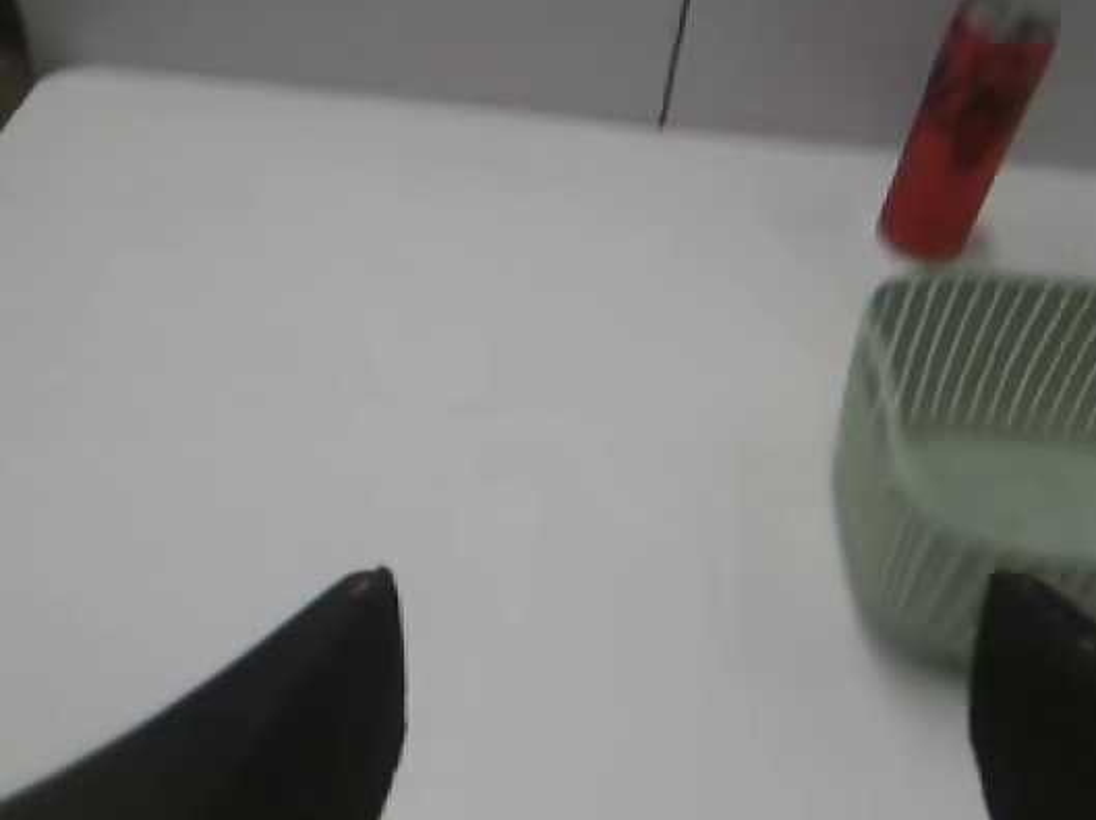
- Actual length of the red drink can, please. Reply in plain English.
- It's 6.5 inches long.
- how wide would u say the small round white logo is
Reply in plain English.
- There isn't a small round white logo in this view.
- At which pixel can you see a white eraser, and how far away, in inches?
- I can't find the white eraser in this picture.
